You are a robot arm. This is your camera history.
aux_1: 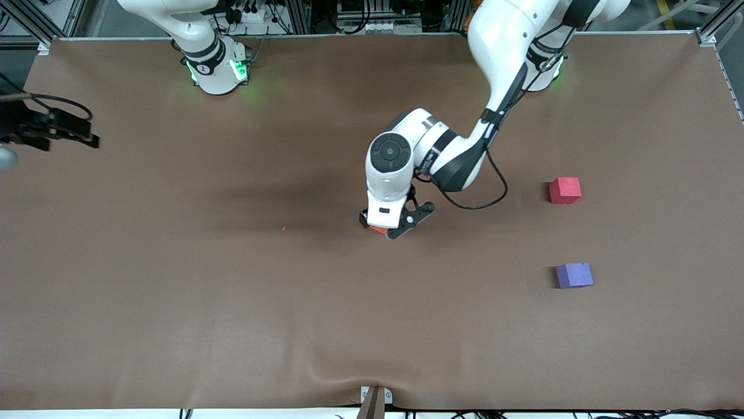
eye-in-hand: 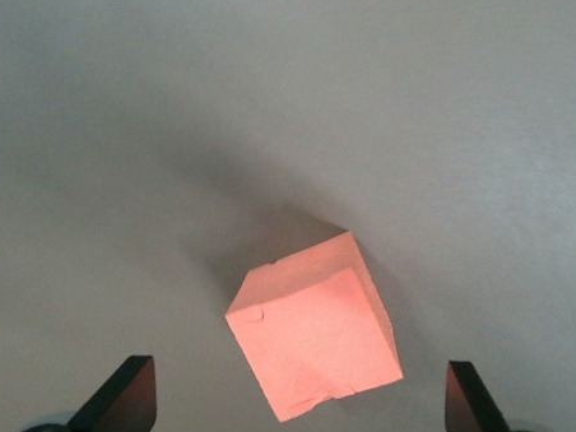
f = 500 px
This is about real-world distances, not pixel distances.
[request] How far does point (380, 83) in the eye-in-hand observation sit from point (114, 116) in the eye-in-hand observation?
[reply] About 141 millimetres.
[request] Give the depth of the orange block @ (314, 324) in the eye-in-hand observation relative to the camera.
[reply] About 215 millimetres.
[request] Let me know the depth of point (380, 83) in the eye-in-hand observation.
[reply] About 246 millimetres.
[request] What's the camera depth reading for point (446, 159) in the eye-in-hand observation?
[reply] About 249 millimetres.
